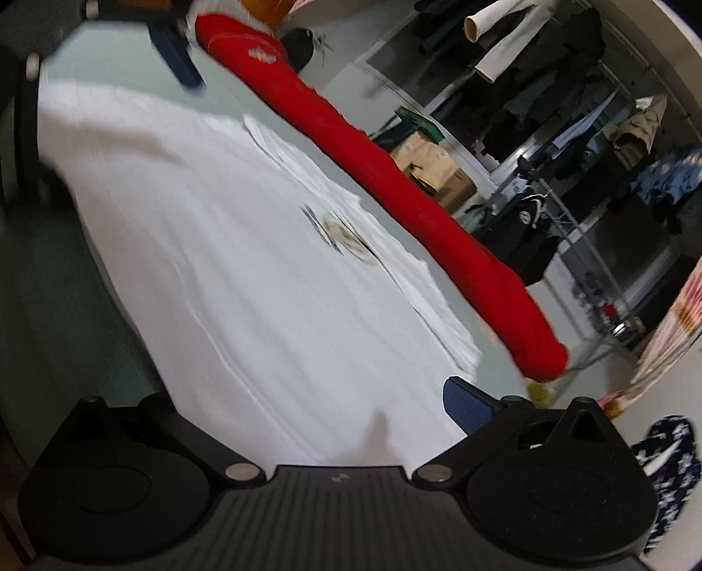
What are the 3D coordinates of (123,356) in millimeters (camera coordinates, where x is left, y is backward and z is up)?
(87, -108, -22)

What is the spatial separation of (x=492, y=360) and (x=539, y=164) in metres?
2.377

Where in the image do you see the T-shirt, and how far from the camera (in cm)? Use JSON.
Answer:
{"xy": [246, 245], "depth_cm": 21.4}

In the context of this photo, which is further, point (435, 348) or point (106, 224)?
point (435, 348)

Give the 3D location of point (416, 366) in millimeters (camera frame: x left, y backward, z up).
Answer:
(-65, -280, -57)

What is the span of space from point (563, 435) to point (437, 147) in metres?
2.052

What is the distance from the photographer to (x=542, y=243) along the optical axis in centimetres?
188.2

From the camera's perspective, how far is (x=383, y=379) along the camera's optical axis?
8.97 inches

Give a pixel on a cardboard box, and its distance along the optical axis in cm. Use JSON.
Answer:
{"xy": [434, 175], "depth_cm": 180.4}

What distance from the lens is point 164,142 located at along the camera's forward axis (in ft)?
0.726

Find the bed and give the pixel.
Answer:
(371, 203)

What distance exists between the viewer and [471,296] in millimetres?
809

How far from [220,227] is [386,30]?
307.4 centimetres

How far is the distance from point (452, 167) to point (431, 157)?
0.145 m

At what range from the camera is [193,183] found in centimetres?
21.6

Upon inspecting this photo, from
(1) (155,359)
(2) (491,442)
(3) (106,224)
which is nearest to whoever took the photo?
(2) (491,442)

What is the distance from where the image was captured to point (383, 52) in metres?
2.242

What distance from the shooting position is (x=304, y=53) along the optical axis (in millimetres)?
1694

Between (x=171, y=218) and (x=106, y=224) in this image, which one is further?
(x=171, y=218)

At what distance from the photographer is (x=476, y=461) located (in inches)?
2.39
